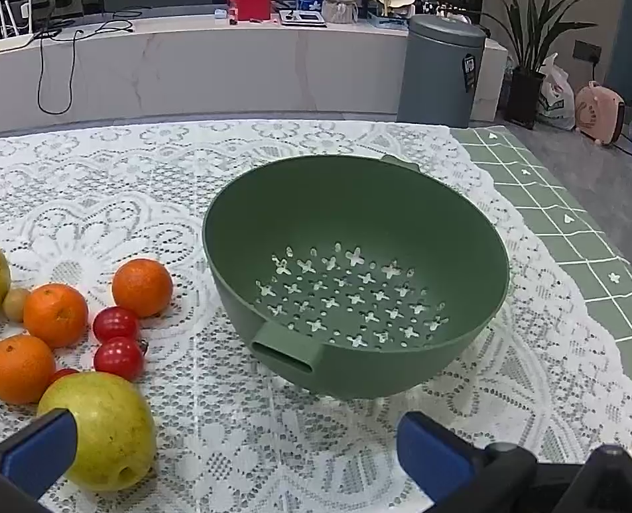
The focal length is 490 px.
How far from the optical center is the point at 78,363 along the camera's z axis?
12.00 inches

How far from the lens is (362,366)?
0.799 ft

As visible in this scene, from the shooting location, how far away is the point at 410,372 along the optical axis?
10.19 inches

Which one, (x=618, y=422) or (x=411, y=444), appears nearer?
(x=411, y=444)

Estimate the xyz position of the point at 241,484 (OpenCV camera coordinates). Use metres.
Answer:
(-0.039, 0.126, 0.254)

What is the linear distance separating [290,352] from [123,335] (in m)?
0.140

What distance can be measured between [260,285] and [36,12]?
1.726 metres

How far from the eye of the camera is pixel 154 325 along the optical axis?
0.340 metres

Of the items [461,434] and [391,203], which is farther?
[391,203]

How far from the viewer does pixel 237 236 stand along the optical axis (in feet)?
1.144

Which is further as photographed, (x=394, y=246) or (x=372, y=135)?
(x=372, y=135)

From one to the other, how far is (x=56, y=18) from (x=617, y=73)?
96.55 inches

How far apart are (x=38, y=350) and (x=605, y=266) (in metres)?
0.511

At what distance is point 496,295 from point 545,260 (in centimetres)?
19.5

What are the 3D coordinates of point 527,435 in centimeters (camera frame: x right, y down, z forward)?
(14.5, 11.4, 29.5)

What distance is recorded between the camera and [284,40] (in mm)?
1530

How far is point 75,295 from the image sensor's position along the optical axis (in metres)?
0.312

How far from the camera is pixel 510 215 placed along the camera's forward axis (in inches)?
19.92

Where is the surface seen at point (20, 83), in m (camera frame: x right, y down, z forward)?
(-0.984, -0.622, 1.415)

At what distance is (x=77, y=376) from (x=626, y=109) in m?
2.579

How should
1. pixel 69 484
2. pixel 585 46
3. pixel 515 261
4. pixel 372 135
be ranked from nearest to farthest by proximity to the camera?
pixel 69 484 < pixel 515 261 < pixel 372 135 < pixel 585 46

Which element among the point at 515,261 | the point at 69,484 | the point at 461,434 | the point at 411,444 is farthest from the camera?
the point at 515,261

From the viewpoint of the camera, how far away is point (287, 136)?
59.4cm
